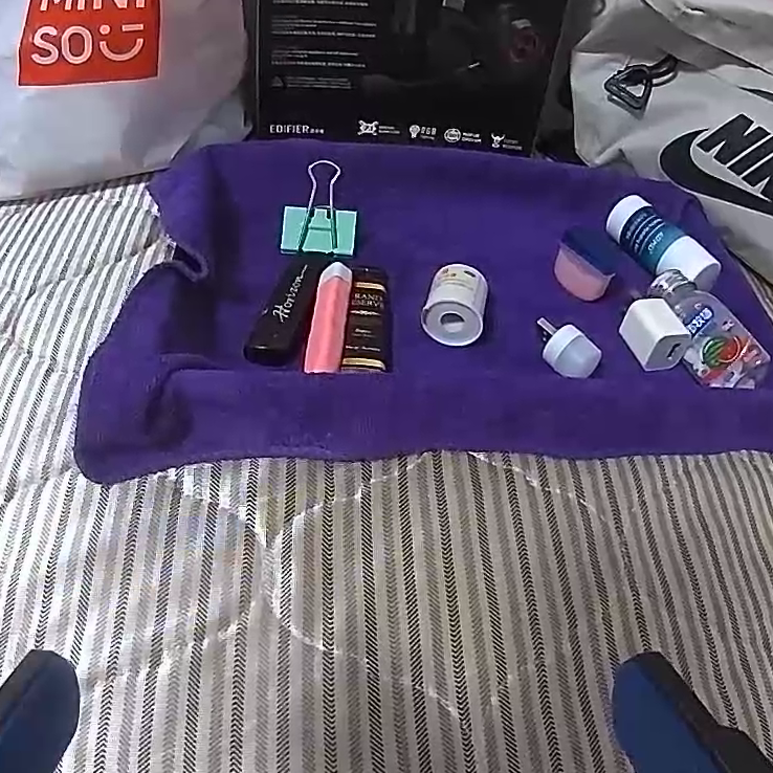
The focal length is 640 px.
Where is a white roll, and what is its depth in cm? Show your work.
Location: (455, 305)
Edge pixels: (449, 346), (459, 264)
Size in the image = √((459 − 449)² + (346 − 264)²) = 83 px
Physical size ≈ 4.1 cm
Distance from the camera = focal length × physical size ÷ size in the image = 640 × 4.1 ÷ 83 = 31.6 cm
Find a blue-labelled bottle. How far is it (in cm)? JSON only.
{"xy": [659, 237], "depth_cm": 34.4}
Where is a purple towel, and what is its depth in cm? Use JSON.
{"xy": [461, 416], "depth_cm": 26.5}
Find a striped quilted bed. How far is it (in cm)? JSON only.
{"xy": [356, 583], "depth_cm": 24.3}
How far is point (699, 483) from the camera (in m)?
0.28
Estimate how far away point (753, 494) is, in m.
0.28
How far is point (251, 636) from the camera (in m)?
0.23
